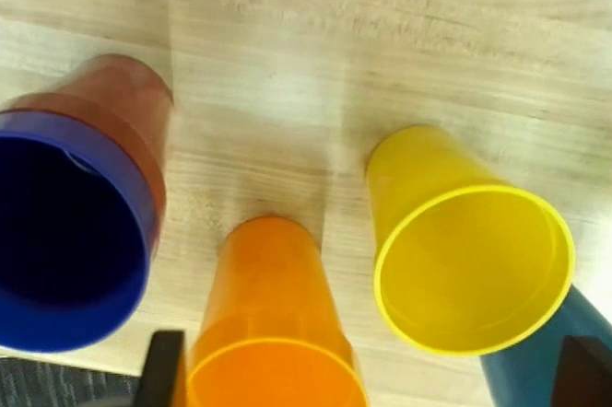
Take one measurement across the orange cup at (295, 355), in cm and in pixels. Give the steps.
Actual size: about 7.9 cm
Edges: (201, 325), (359, 376)
Size in pixels = sqrt((359 - 201)^2 + (376 - 325)^2) = 166 px
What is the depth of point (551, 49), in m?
0.37
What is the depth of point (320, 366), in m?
0.35
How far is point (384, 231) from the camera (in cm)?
29.5
